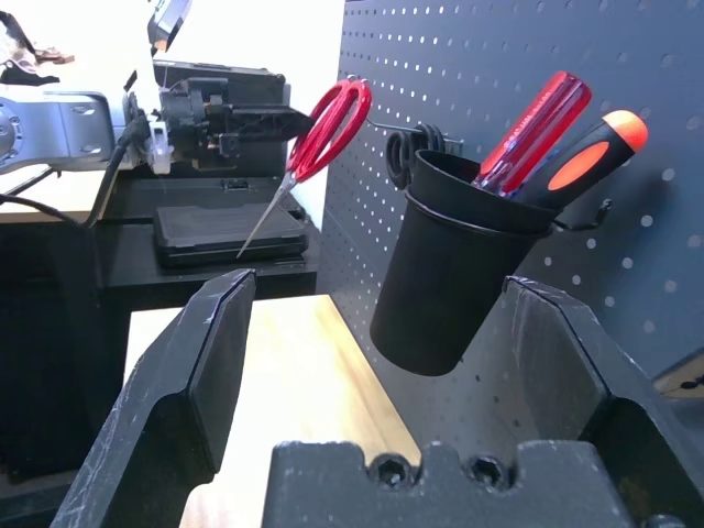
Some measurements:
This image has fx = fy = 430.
1. In this picture, how far from the camera is the spot at (378, 135)? Use a full sentence.
The distance from the camera to the spot at (378, 135) is 51 cm.
2. Could you work out the distance between the spot at (644, 131) and the spot at (254, 175)? Use a full sentence.
The distance of the spot at (644, 131) from the spot at (254, 175) is about 139 cm.
3. What's the camera's distance to the spot at (644, 131)? Use a full sentence.
The z-distance from the camera to the spot at (644, 131) is 20 cm.
4. depth of the spot at (271, 295)
Use a full sentence.
Relative to the camera, the spot at (271, 295) sits at a depth of 98 cm.
